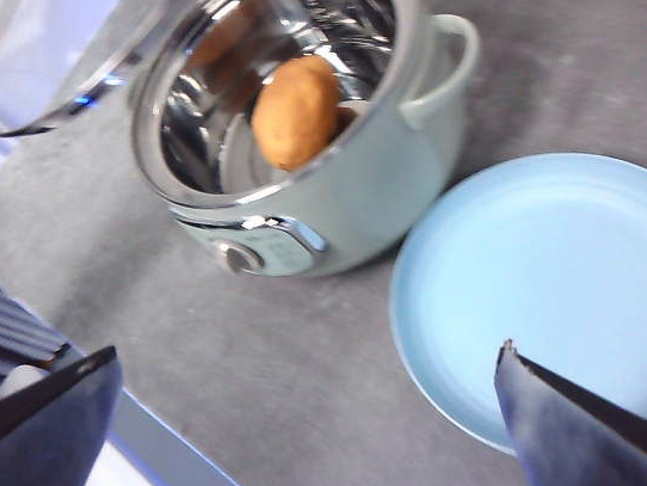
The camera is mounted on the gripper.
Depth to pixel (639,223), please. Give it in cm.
35 centimetres

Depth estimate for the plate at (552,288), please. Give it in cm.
36 centimetres

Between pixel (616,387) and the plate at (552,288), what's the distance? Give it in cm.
7 centimetres

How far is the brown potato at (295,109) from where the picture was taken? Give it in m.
0.40 metres

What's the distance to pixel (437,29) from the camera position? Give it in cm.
35 centimetres

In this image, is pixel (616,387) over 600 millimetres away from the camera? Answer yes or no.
no

